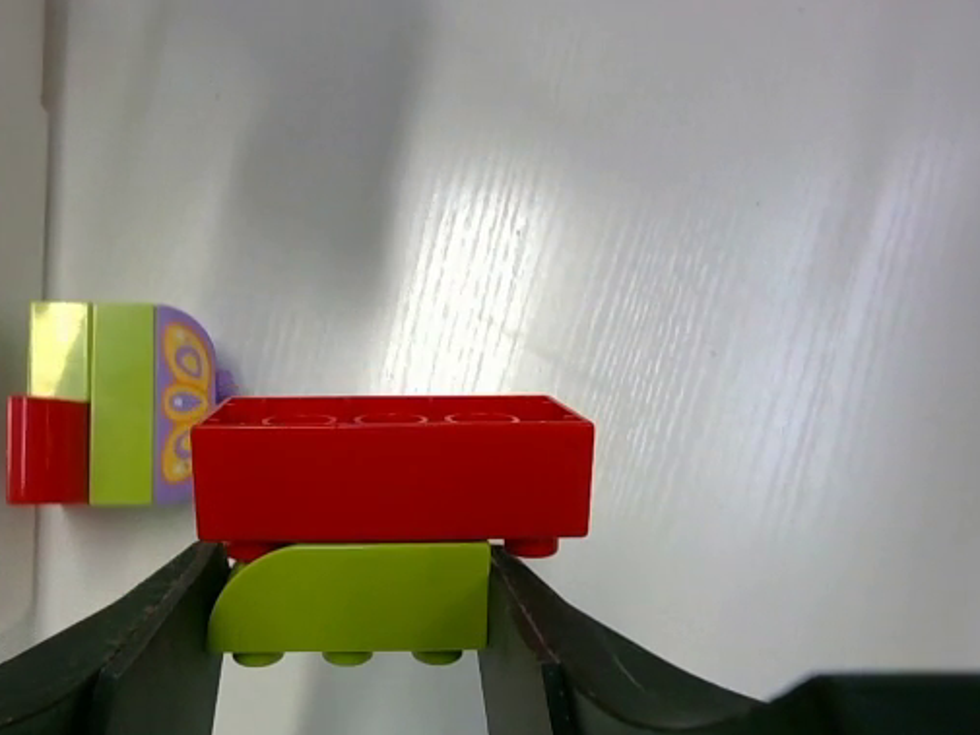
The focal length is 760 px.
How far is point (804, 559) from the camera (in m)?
0.25
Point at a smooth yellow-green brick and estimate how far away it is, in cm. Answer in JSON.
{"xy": [57, 320], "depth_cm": 23.6}
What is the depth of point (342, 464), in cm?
11.9
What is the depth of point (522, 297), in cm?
26.1
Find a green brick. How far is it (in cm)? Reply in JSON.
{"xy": [121, 328], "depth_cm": 23.8}
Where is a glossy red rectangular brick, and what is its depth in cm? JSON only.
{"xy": [290, 470], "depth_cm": 11.9}
